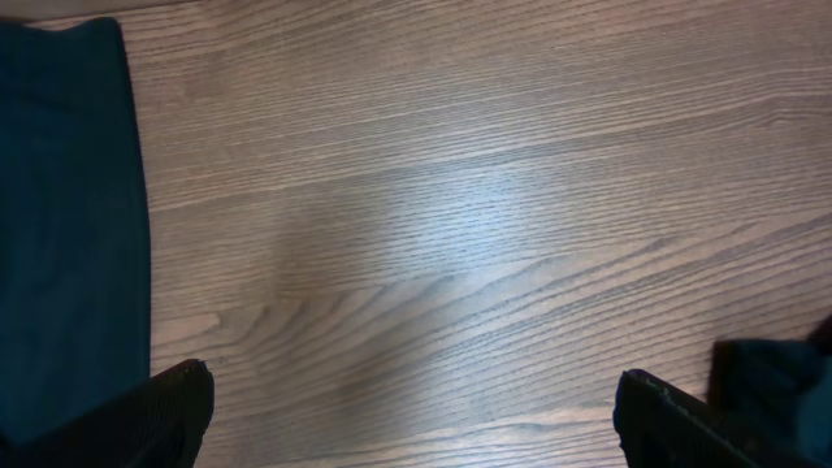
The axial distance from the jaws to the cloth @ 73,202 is 228 mm.
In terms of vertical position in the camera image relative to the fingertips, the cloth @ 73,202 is further up.
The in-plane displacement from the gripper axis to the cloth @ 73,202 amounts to 264 mm to the left and 46 mm down.
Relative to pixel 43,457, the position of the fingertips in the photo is higher.
